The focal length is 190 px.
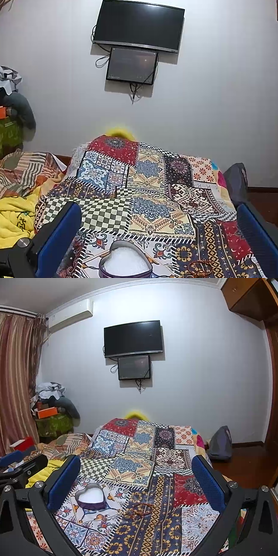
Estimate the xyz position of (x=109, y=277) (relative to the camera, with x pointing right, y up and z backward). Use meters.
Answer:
(-0.059, -0.241, -0.259)

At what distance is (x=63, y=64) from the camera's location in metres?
1.51

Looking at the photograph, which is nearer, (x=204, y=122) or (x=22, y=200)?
(x=22, y=200)

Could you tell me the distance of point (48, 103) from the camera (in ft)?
5.25

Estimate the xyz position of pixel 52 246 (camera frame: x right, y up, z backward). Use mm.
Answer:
(-44, -51, -73)

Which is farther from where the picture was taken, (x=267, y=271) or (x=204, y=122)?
(x=204, y=122)

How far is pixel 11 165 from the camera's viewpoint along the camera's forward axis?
37.94 inches

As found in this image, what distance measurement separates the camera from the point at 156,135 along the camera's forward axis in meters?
1.68

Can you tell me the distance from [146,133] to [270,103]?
4.379 ft

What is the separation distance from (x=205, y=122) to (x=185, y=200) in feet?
3.57

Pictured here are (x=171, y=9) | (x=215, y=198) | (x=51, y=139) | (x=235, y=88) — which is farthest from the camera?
(x=51, y=139)

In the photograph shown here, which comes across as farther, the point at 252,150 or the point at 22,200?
the point at 252,150

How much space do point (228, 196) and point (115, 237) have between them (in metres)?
0.69

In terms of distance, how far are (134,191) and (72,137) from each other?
121.5 centimetres

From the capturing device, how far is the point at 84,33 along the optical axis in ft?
4.71

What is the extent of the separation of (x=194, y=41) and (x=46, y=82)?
4.578 ft

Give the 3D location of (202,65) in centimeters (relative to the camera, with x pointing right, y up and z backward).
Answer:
(54.7, 66.9, -149.9)

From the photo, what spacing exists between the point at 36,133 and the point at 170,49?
147.9 centimetres

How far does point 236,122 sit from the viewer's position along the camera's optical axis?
5.329 ft

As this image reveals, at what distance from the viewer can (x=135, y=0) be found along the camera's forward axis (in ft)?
4.44

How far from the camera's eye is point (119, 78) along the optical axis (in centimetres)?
148.0

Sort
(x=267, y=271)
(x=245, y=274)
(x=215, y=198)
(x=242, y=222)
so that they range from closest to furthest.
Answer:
(x=267, y=271)
(x=242, y=222)
(x=245, y=274)
(x=215, y=198)

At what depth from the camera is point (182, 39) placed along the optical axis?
1444 millimetres
